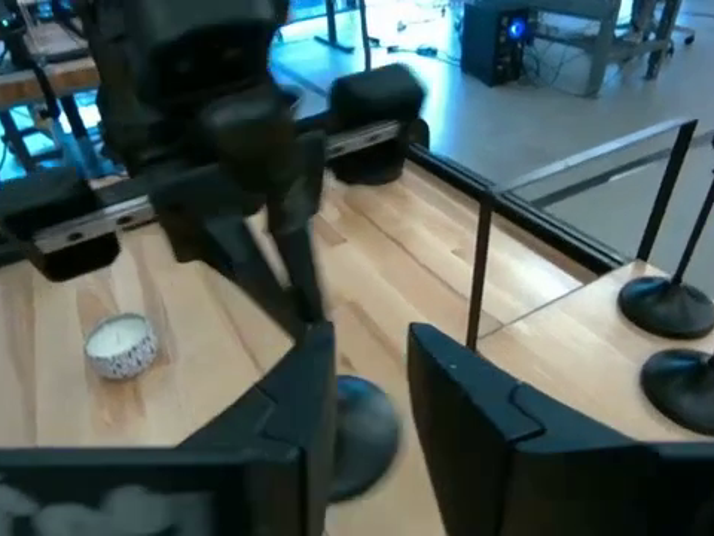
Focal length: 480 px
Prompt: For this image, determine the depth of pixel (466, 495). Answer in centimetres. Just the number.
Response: 7

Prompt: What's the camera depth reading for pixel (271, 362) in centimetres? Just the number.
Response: 44

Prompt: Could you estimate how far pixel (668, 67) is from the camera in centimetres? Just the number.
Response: 342

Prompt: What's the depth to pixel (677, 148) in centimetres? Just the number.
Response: 39

